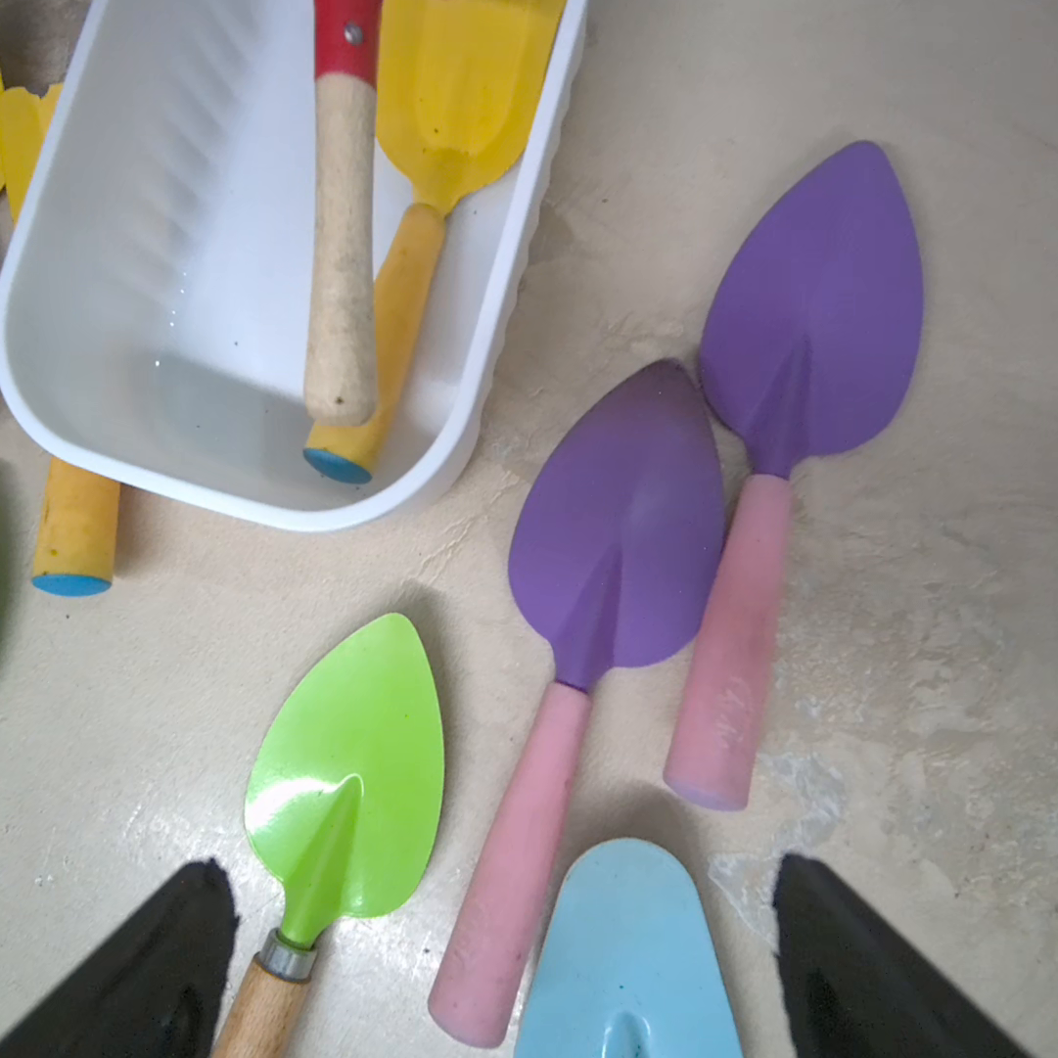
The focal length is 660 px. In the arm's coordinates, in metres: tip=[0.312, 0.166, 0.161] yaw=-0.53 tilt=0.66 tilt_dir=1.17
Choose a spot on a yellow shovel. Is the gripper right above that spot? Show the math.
Yellow shovel: at (465, 81)
Spot straight below the gripper: (541, 771)
Offset right in the image ≈ -0.028 m
Offset up in the image ≈ 0.247 m
Image right, in the arm's axes = (cos(yaw), sin(yaw)) = (cos(-0.53), sin(-0.53)) = (0.863, -0.506)
Image up, in the arm's axes = (-sin(yaw), cos(yaw)) = (0.506, 0.863)
Move = offset right · image right + offset up · image up = -0.028 · (0.863, -0.506) + 0.247 · (0.506, 0.863) = (0.101, 0.227) m
New position = tip + move = (0.312, 0.166) + (0.101, 0.227) = (0.413, 0.393) m
Distance to move = √(0.101² + 0.227²) = 0.248 m
Lined up (within 0.02 m)? 0.248 ≥ 0.02, so no
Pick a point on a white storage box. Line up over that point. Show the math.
White storage box: at (179, 253)
Spot straight below the gripper: (541, 771)
Offset right in the image ≈ -0.152 m
Offset up in the image ≈ 0.192 m
Image right, in the arm's axes = (cos(yaw), sin(yaw)) = (cos(-0.53), sin(-0.53)) = (0.863, -0.506)
Image up, in the arm's axes = (-sin(yaw), cos(yaw)) = (0.506, 0.863)
Move = offset right · image right + offset up · image up = -0.152 · (0.863, -0.506) + 0.192 · (0.506, 0.863) = (-0.034, 0.243) m
New position = tip + move = (0.312, 0.166) + (-0.034, 0.243) = (0.278, 0.409) m
Distance to move = √((-0.034)² + 0.243²) = 0.245 m
Lined up to begin with (within 0.02 m)? 0.245 ≥ 0.02, so no
